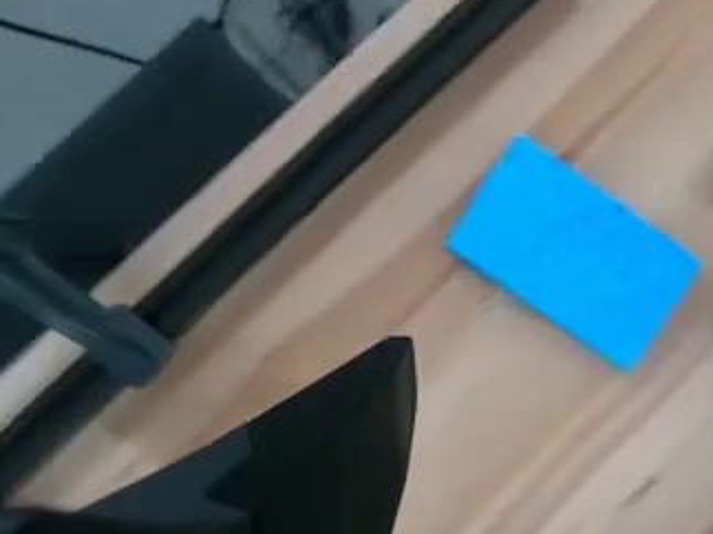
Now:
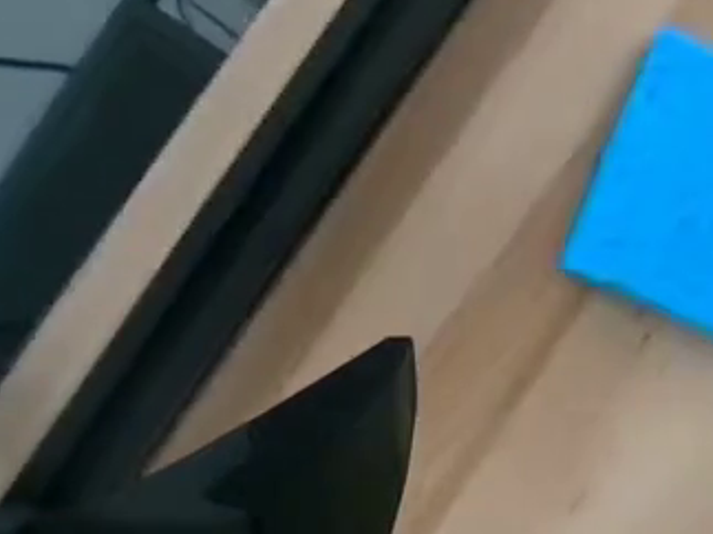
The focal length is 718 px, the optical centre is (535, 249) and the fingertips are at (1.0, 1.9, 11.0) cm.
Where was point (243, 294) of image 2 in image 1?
[264, 242]
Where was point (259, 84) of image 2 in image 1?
[304, 127]
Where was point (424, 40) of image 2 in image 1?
[400, 118]
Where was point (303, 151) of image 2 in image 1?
[323, 166]
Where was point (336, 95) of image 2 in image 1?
[342, 141]
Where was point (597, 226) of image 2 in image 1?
[468, 230]
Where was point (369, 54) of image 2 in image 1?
[369, 119]
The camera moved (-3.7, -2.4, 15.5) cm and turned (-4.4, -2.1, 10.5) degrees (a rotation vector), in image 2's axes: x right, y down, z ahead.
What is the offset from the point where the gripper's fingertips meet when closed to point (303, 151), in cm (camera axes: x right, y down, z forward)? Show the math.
Same point in image 1: (323, 166)
Lens distortion: small
Without the rotation = (323, 166) rotated by (4.4, 2.1, -10.5) degrees = (333, 149)
Shift in x = 333 - 303 = 30 px
Pixels from centre = 333 - 535 = -202 px
Depth = (focal length · move right - pixels from centre · move ahead) / shift = (718 · (-3.7) - (-202) · 15.5) / 30 = (-2656.6 - (-3131)) / 30 = 474.4 / 30 = 15.8 cm
Right of the camera = (x - centre x) · depth / focal length = (303 - 535) · 15.8 / 718 = -5.1 cm
Down from the camera = (y - centre y) · depth / focal length = (151 - 249) · 15.8 / 718 = -2.2 cm
Offset = (right, down, depth) - fingertips = (-5.1, -2.2, 15.8) - (1.0, 1.9, 11.0) = (-6.1, -4.1, 4.8) cm
Between the fingers? no
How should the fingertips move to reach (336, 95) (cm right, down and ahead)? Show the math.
Same point in image 1: (342, 141)
Lens distortion: small, but the shift is too small to rely on once the turn is undone
Depth by eye ≈ 16.1 cm
Right of the camera = (x - centre x) · depth / focal length = (336 - 535) · 16.1 / 718 = -4.5 cm
Down from the camera = (y - centre y) · depth / focal length = (95 - 249) · 16.1 / 718 = -3.5 cm
Offset = (right, down, depth) - fingertips = (-4.5, -3.5, 16.1) - (1.0, 1.9, 11.0) = (-5.5, -5.4, 5.1) cm
Between the fingers? no
